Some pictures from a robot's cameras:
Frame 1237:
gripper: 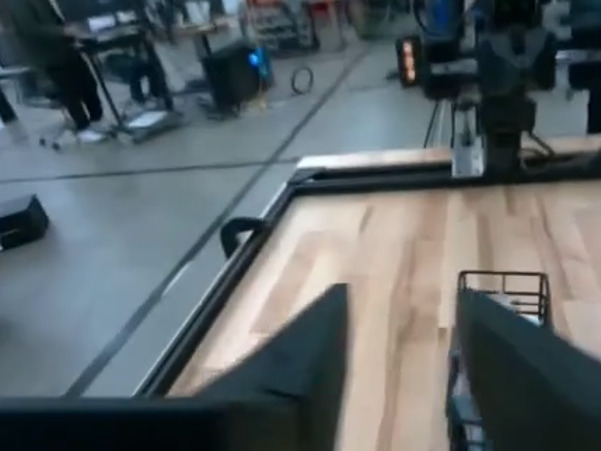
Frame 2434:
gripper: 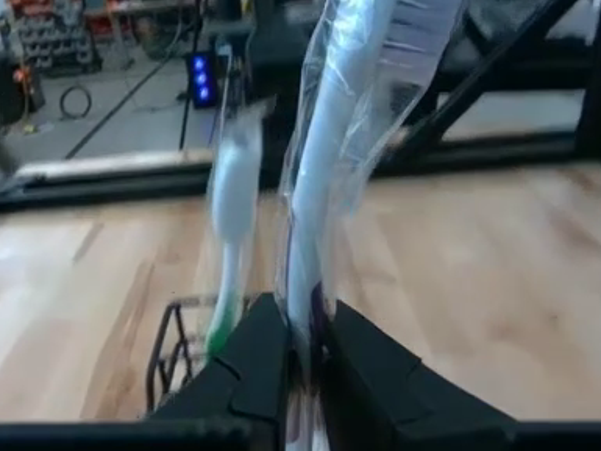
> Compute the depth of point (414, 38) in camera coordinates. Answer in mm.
92 mm
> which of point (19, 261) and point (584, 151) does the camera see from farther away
point (584, 151)
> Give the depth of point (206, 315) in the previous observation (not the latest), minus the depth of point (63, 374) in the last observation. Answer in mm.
252 mm
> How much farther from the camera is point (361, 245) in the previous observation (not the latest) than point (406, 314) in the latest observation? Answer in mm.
291 mm
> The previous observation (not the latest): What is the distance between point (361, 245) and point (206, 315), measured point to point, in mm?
247 mm
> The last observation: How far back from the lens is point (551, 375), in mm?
343 mm
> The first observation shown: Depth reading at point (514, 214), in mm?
674 mm
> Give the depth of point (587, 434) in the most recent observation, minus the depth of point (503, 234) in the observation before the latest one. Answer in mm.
-597 mm
